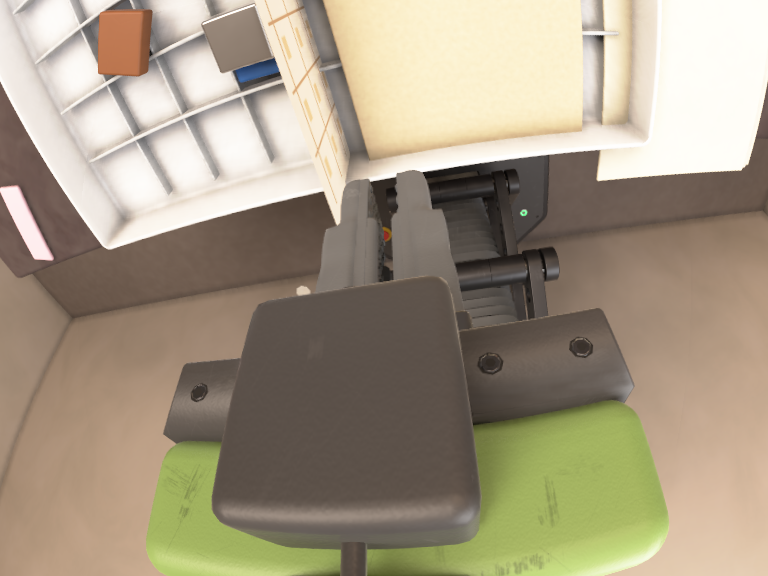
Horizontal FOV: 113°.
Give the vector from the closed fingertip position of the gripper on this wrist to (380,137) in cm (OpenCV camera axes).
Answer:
(-0.5, -9.7, 16.8)

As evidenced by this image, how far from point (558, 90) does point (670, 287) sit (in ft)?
3.712

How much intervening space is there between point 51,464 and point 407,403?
187.3 cm

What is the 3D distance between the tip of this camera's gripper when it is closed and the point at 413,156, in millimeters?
193

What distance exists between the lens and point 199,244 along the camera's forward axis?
1.378m

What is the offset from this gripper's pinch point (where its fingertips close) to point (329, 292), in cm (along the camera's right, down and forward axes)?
(-1.0, 3.4, -9.6)

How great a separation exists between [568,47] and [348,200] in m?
0.260

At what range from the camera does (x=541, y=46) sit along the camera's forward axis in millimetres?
255

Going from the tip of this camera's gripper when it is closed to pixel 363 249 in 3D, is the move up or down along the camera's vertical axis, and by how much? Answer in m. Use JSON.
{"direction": "down", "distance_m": 0.022}

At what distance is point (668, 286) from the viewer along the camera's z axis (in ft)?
3.491

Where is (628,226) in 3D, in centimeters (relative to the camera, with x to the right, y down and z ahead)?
(93.7, -23.6, 128.5)

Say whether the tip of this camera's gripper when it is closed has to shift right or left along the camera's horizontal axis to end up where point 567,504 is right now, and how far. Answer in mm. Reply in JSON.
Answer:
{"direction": "right", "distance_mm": 25}

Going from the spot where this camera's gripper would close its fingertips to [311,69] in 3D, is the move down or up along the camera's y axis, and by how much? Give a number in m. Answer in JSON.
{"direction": "up", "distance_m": 0.131}

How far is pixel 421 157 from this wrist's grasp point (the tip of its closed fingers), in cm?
18.9

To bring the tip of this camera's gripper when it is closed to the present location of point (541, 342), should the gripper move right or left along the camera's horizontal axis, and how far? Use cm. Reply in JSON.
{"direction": "right", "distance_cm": 2.7}

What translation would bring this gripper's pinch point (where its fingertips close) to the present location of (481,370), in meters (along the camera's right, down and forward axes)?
(0.015, 0.049, -0.087)

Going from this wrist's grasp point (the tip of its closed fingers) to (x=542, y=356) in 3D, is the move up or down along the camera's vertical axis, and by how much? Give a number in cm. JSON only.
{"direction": "down", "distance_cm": 4.6}

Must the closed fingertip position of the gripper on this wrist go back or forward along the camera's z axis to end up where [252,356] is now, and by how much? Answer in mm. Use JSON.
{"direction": "back", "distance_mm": 102}

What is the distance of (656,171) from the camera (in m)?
0.338

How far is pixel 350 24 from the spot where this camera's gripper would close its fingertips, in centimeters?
19.4
